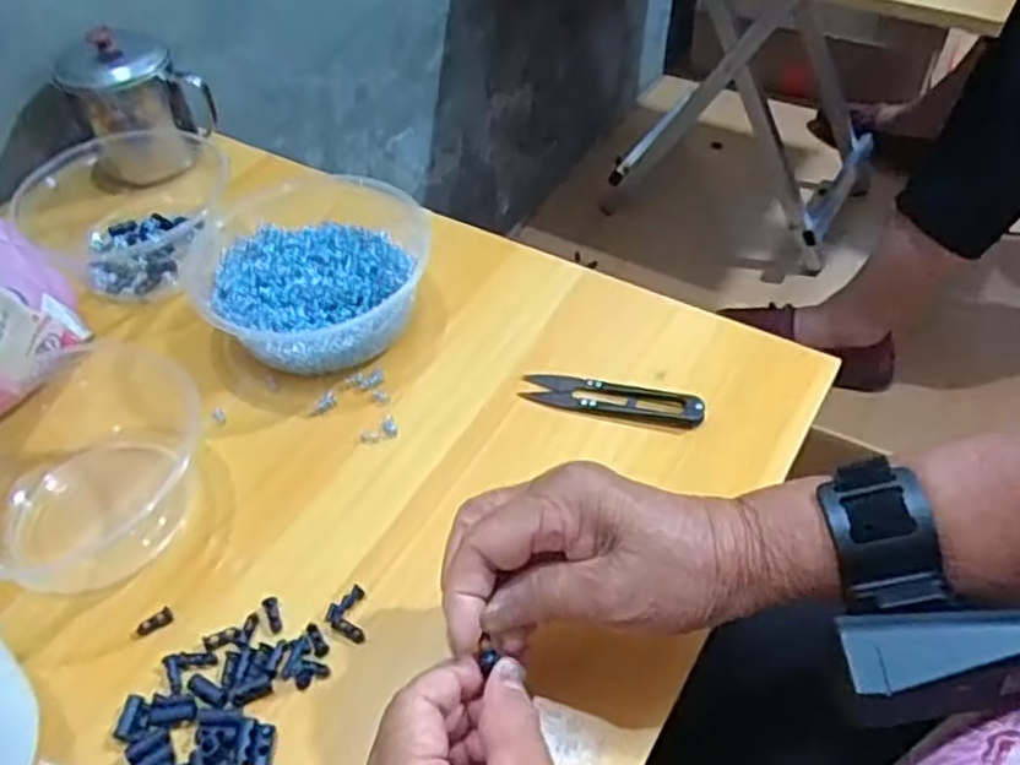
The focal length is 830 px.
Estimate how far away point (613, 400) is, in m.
0.466
